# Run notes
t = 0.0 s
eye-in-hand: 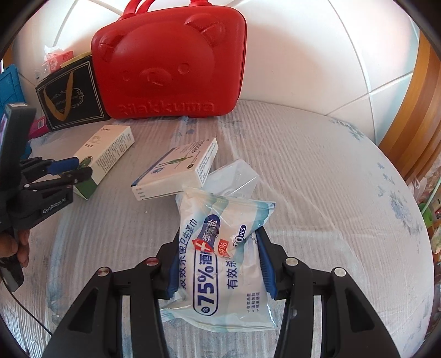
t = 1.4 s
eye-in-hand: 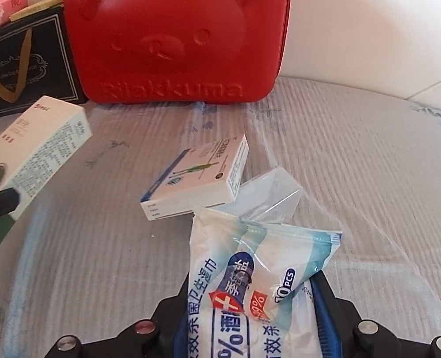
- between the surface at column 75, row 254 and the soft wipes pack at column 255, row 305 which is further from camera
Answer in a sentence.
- Comparing the surface at column 75, row 254 with the soft wipes pack at column 255, row 305, the object at greater depth is the surface at column 75, row 254.
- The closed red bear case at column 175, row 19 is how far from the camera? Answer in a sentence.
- The camera is separated from the closed red bear case at column 175, row 19 by 26.7 cm.
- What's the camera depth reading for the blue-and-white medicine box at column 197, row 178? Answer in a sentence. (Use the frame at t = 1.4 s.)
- The estimated depth of the blue-and-white medicine box at column 197, row 178 from the camera is 20.0 cm.
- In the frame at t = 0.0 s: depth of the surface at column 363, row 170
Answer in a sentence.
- The estimated depth of the surface at column 363, row 170 from the camera is 27.8 cm.
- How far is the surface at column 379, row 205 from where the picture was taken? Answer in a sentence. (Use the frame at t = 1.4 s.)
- The range from the camera to the surface at column 379, row 205 is 26.5 cm.
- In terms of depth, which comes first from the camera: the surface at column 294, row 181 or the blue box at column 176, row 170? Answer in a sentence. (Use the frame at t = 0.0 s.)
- In the comparison between the surface at column 294, row 181 and the blue box at column 176, row 170, the closer to the camera is the blue box at column 176, row 170.
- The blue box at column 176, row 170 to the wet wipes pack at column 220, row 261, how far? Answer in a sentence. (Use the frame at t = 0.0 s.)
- In the real scene, the blue box at column 176, row 170 and the wet wipes pack at column 220, row 261 are separated by 8.8 cm, point to point.
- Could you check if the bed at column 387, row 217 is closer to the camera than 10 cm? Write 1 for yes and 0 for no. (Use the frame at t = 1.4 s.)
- 0
